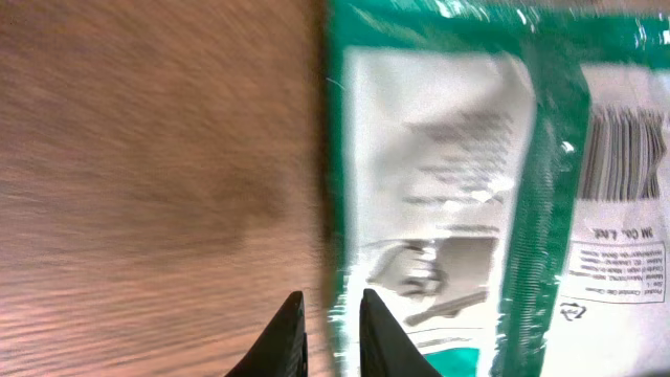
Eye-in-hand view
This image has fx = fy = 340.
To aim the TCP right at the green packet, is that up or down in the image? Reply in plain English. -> I'd say up.
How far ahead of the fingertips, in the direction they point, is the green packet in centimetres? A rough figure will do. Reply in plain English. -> 6cm.
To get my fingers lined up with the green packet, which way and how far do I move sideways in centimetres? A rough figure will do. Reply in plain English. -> From here, 6cm right.
